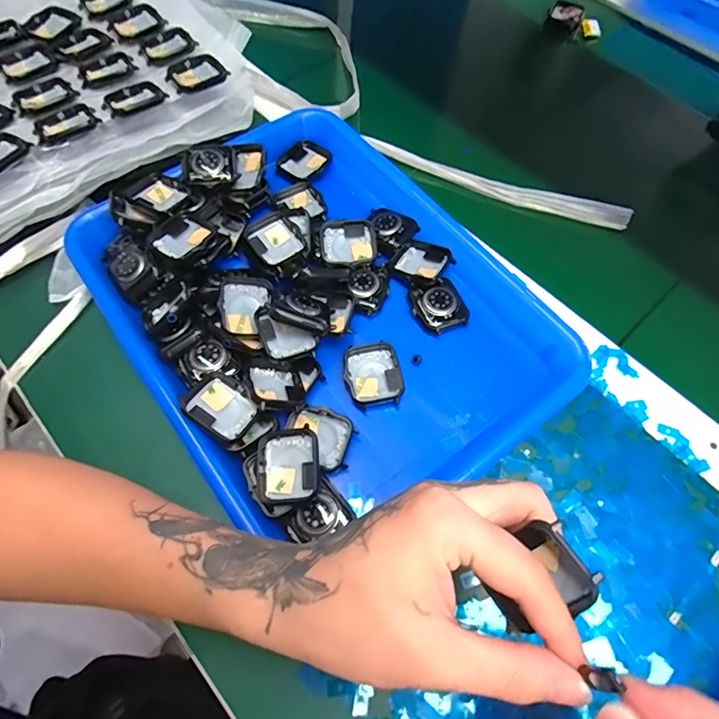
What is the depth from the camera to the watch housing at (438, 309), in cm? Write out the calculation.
Edges: (421, 283), (439, 334)
Real size across the view: about 4.0 cm
Apparent size = sqrt((439 - 421)^2 + (334 - 283)^2) = 54 px
Focal length: about 470 px
Depth = focal length * real size / apparent size = 470 * 4.0 / 54 = 34.8 cm
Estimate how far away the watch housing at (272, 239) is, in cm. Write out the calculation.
Edges: (252, 224), (294, 271)
Real size across the view: about 4.8 cm
Apparent size = sqrt((294 - 252)^2 + (271 - 224)^2) = 63 px
Depth = focal length * real size / apparent size = 470 * 4.8 / 63 = 35.8 cm
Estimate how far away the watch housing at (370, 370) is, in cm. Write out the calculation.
Edges: (373, 343), (373, 405)
Real size across the view: about 4.3 cm
Apparent size = 405 - 343 = 62 px
Depth = focal length * real size / apparent size = 470 * 4.3 / 62 = 32.6 cm
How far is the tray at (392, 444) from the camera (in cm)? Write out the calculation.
Edges: (252, 128), (476, 479)
Real size across the view: about 30.5 cm
Apparent size = sqrt((476 - 252)^2 + (479 - 128)^2) = 416 px
Depth = focal length * real size / apparent size = 470 * 30.5 / 416 = 34.5 cm
